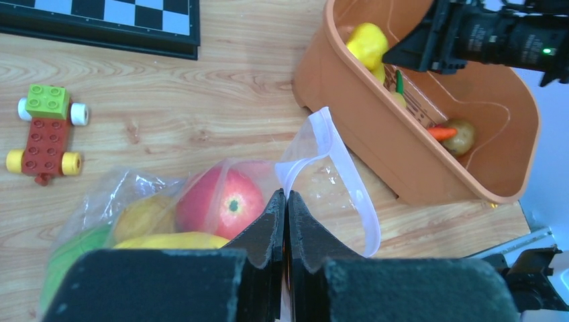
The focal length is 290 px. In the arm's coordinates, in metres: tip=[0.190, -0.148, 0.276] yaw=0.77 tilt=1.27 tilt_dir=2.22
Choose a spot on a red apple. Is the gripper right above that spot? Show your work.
Red apple: pixel (230, 209)
Going straight down, the gripper lands at: (212, 242)
Offset right in the picture: about -0.009 m, ignoring height (the point only appears right of the landing spot because of the viewpoint)
Offset up in the picture: about 0.013 m
Picture right, in the arm's axes = (cos(yaw), sin(yaw)) = (cos(0.77), sin(0.77)) = (0.718, 0.696)
Picture up, in the arm's axes = (-sin(yaw), cos(yaw)) = (-0.696, 0.718)
Move = offset right * picture right + offset up * picture up = -0.009 * (0.718, 0.696) + 0.013 * (-0.696, 0.718) = (-0.016, 0.003) m
Target = tip + move = (0.190, -0.148) + (-0.016, 0.003) = (0.174, -0.145) m
Length of the move = sqrt((-0.016)^2 + 0.003^2) = 0.016 m
Lined up (within 0.02 m)? 0.016 < 0.02, so yes
